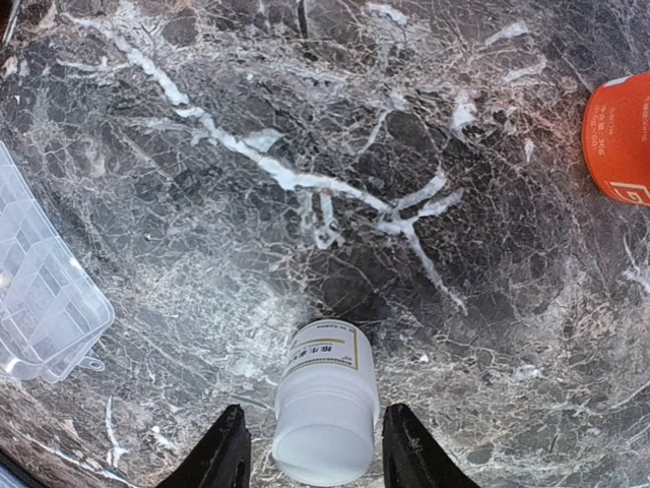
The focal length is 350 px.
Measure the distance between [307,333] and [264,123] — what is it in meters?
0.079

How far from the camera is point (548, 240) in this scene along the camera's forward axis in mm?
123

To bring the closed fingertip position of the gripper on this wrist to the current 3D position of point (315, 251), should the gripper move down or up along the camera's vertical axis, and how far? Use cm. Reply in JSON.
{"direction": "up", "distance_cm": 4.9}

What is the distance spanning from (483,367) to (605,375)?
8.5cm

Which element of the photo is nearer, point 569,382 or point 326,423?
point 326,423

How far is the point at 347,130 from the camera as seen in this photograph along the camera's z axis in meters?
0.120

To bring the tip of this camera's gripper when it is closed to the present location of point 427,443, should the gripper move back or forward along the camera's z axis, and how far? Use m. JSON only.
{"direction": "back", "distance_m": 0.024}

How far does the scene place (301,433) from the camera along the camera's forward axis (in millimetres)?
80

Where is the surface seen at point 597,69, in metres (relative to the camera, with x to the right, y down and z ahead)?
(0.123, -0.076, 0.103)

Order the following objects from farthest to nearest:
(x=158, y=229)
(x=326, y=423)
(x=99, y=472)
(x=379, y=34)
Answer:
(x=99, y=472)
(x=158, y=229)
(x=379, y=34)
(x=326, y=423)

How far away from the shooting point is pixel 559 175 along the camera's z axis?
4.57 inches

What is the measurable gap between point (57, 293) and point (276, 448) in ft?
0.466

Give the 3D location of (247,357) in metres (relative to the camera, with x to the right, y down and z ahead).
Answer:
(-0.030, 0.049, 0.144)

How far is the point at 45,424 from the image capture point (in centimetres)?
17.5

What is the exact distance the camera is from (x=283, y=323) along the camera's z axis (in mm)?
139

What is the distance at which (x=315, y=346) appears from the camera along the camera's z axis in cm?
11.3

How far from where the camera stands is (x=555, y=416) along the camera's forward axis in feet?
0.467

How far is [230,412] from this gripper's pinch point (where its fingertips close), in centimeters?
2.6

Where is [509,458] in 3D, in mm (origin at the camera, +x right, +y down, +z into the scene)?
(110, 121, 151)

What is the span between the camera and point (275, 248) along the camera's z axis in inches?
5.19

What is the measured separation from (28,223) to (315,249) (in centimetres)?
14.9

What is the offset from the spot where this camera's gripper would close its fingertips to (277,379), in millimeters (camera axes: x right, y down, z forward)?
(-17, 8, 52)

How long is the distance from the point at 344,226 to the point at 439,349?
0.066m

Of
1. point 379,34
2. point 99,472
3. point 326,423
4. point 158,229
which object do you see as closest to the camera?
point 326,423

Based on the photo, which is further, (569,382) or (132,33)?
(569,382)

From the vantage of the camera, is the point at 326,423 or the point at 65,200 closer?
the point at 326,423

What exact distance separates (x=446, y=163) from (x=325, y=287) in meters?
0.066
